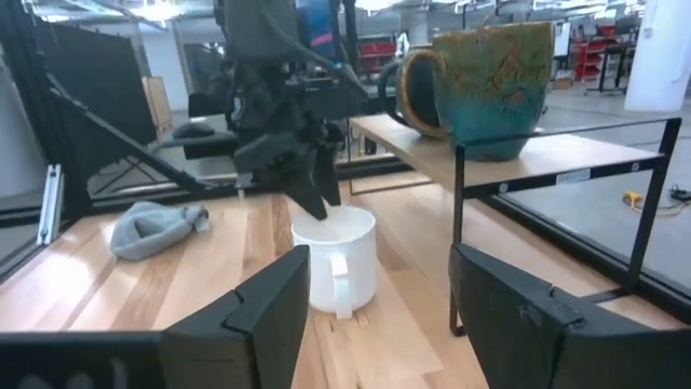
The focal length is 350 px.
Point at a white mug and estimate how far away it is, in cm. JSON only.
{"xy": [332, 246], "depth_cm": 32.2}
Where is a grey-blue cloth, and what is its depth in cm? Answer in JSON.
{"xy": [152, 226], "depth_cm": 52.7}
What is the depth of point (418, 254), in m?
0.470
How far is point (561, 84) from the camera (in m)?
4.713
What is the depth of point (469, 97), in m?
0.298
